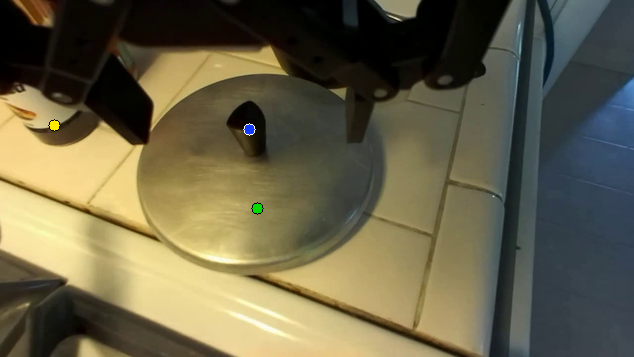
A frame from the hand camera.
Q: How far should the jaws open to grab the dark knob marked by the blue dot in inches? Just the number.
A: 0.8
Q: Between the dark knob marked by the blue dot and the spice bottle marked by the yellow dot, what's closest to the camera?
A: dark knob
